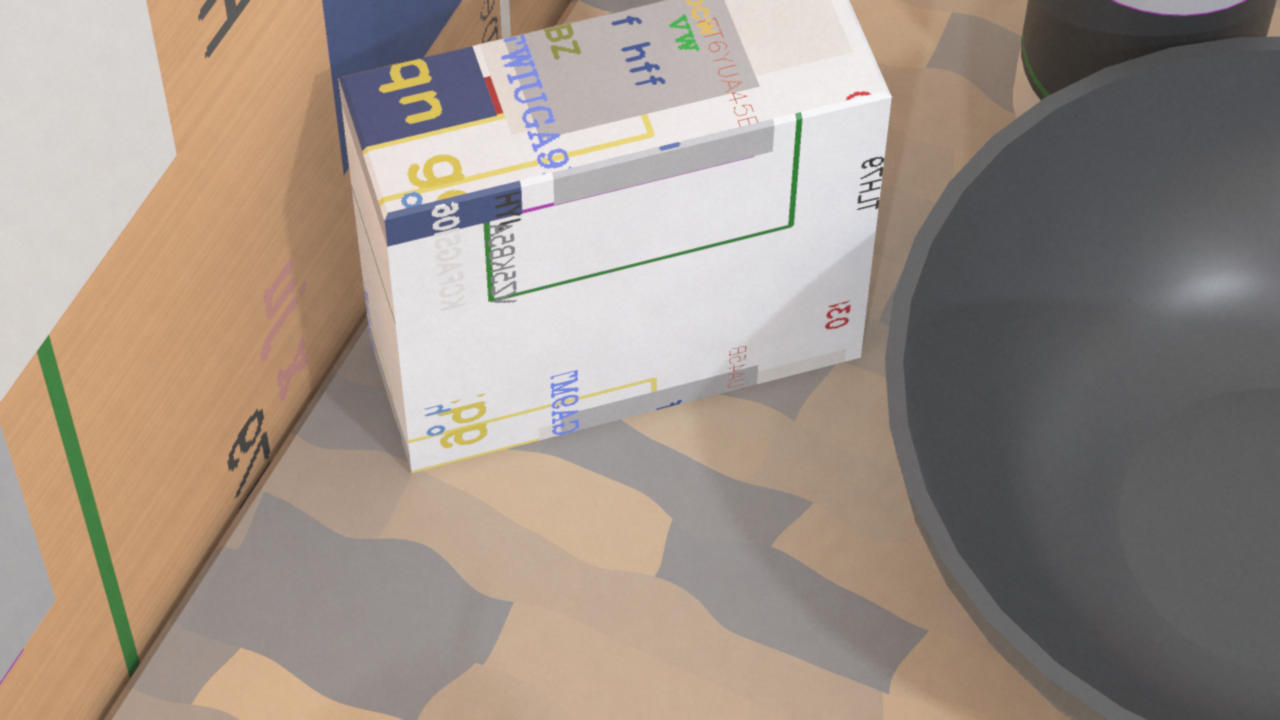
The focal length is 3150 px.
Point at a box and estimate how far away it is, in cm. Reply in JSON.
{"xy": [614, 216], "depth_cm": 51.4}
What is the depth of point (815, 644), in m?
0.544
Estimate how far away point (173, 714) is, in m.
0.536
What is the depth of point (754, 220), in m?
0.527
